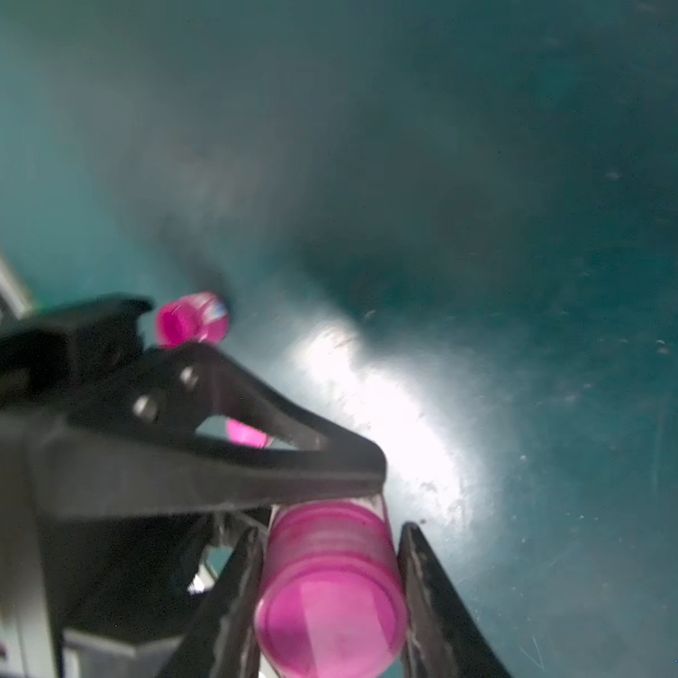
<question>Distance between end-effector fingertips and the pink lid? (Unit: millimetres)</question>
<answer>18 millimetres</answer>
